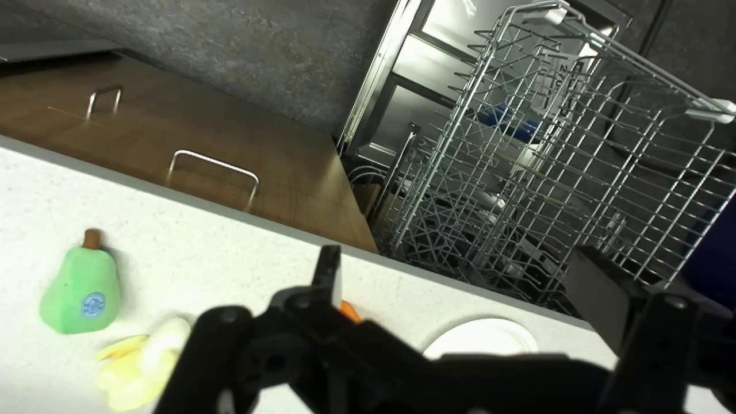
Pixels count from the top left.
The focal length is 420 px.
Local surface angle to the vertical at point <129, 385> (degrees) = 76°
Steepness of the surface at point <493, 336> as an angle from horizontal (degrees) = 1°
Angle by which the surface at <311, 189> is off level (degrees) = 90°
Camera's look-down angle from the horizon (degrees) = 67°
